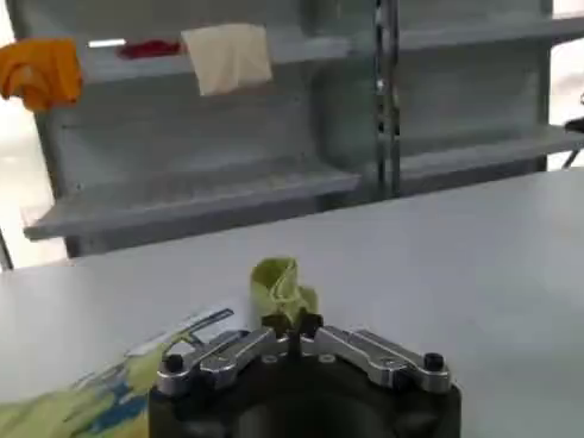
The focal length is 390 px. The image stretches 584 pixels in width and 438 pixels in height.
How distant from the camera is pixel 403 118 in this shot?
5.018 ft

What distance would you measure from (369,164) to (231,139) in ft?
1.733

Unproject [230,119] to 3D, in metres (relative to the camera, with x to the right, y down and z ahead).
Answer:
(-0.216, -0.344, 1.355)

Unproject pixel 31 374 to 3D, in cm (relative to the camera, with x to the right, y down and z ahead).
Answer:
(-21.4, 12.8, 30.6)

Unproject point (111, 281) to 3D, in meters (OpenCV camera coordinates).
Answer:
(-0.218, 0.075, 0.459)

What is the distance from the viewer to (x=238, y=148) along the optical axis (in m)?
1.391

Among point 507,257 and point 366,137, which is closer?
point 507,257

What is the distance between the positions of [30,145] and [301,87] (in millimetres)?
1036

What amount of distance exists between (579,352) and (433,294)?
11.7 centimetres

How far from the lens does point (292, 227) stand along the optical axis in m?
0.590

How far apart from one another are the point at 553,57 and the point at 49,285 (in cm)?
194.9

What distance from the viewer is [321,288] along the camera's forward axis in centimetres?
40.6

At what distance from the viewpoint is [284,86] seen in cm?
137.9

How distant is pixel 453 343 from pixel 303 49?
89.7cm

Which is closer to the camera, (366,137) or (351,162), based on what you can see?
(366,137)

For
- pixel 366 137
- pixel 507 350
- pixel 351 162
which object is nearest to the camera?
pixel 507 350

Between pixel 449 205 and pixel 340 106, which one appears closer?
pixel 449 205

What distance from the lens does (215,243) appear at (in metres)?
0.551

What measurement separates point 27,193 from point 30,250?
0.769 ft

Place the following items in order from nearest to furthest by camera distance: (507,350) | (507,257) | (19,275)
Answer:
(507,350), (507,257), (19,275)

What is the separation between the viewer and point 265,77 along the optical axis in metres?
0.993

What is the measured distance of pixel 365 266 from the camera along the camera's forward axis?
449mm

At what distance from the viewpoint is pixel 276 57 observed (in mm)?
1009
